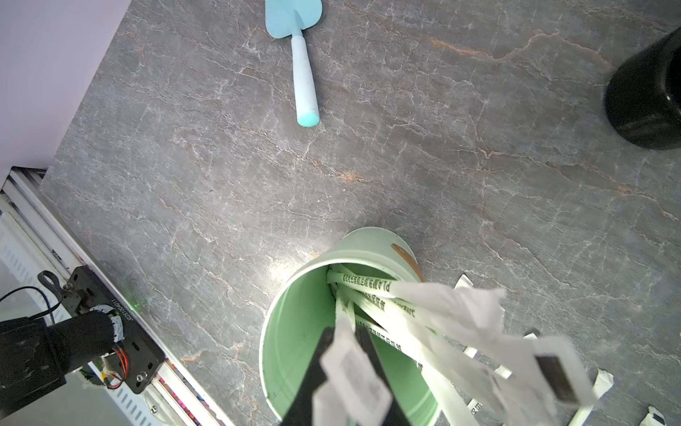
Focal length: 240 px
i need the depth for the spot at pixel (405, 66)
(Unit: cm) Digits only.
27.0
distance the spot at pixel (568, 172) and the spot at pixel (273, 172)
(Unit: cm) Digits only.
32.1
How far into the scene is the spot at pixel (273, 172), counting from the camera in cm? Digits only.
30.5
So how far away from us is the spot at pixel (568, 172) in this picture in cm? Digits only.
23.8
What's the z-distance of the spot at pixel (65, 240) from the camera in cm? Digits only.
38.7
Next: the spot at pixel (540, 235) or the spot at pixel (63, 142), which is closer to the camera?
spot at pixel (540, 235)
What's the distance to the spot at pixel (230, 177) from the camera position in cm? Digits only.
31.8
